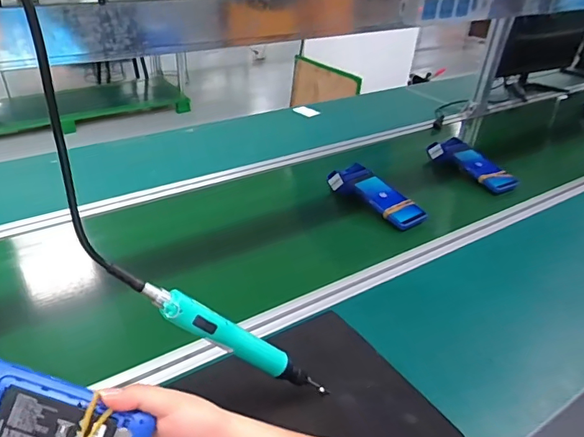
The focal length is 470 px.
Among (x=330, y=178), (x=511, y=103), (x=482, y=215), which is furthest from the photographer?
(x=511, y=103)

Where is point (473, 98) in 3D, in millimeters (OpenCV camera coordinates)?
(557, -368, 1479)

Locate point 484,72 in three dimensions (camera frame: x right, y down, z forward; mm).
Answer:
(570, -432, 1430)

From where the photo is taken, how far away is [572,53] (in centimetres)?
185.9

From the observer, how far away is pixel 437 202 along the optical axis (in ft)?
4.895

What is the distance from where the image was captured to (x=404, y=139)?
1.441 m

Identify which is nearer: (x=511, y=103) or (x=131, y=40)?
(x=131, y=40)

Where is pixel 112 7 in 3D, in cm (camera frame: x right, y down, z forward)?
(-20.5, -24.1, 53.2)

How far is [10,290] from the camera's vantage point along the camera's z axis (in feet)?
2.776

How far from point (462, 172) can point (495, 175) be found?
4.22 inches

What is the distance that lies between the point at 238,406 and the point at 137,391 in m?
0.235

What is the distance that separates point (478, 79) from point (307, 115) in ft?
1.707

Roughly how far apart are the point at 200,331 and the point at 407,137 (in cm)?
112.0

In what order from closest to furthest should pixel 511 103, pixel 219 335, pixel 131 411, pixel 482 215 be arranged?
1. pixel 131 411
2. pixel 219 335
3. pixel 482 215
4. pixel 511 103

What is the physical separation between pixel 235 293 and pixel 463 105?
95.3 cm

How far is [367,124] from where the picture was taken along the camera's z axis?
1453 millimetres

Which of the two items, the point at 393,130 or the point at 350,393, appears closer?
the point at 350,393

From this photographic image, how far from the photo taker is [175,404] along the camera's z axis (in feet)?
1.231

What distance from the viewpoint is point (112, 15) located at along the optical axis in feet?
1.761

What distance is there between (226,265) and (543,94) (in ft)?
3.956

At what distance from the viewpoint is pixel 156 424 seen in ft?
1.212

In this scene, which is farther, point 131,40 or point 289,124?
point 289,124

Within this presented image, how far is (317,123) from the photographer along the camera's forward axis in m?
1.473
